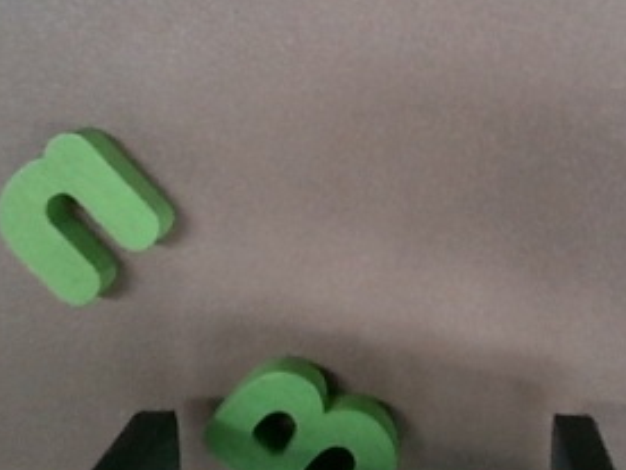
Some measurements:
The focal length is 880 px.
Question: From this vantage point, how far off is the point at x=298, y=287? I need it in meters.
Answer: The point at x=298, y=287 sits about 0.161 m away.

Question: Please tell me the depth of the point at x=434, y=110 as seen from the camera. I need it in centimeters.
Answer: Roughly 15.0 cm.

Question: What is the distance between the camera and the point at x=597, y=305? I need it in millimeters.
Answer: About 155 mm from the camera.

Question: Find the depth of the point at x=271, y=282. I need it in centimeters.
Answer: 16.1 cm, roughly.

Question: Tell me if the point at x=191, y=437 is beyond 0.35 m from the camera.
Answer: nope

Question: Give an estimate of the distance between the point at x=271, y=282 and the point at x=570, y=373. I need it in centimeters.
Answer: That's roughly 5.7 cm.

